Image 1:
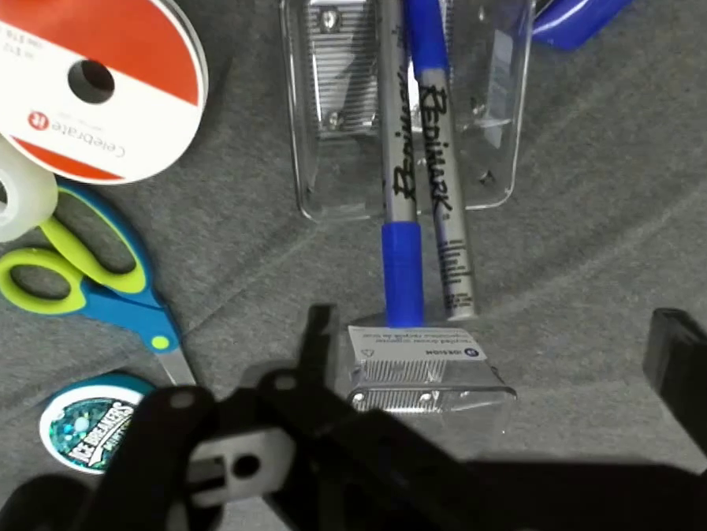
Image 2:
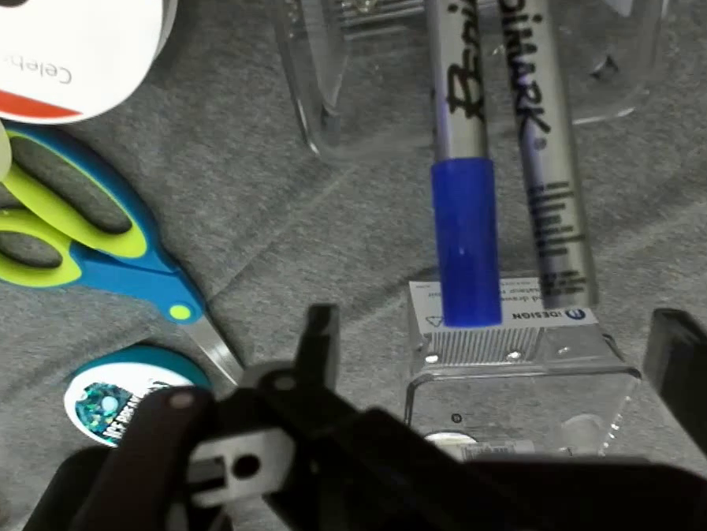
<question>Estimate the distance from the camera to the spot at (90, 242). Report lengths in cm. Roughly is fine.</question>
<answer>Its depth is about 27 cm.</answer>
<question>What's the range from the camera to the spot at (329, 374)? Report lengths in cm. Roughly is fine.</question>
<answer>About 13 cm.</answer>
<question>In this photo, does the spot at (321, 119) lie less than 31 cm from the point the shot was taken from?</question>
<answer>Yep</answer>
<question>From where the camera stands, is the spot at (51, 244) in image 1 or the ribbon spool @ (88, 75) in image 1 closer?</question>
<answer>The ribbon spool @ (88, 75) in image 1 sits closer.</answer>
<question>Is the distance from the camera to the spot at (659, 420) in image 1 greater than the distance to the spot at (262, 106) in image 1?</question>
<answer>Yep</answer>
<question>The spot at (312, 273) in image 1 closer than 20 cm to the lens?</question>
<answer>Nope</answer>
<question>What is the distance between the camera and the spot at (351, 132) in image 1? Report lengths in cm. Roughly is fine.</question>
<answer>It's 32 cm away.</answer>
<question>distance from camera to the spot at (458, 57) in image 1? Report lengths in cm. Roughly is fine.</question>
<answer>29 cm, roughly.</answer>
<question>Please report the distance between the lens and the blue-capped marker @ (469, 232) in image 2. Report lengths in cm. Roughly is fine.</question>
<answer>Looks like 16 cm.</answer>
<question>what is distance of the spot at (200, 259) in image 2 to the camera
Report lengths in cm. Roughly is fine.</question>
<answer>30 cm, roughly.</answer>
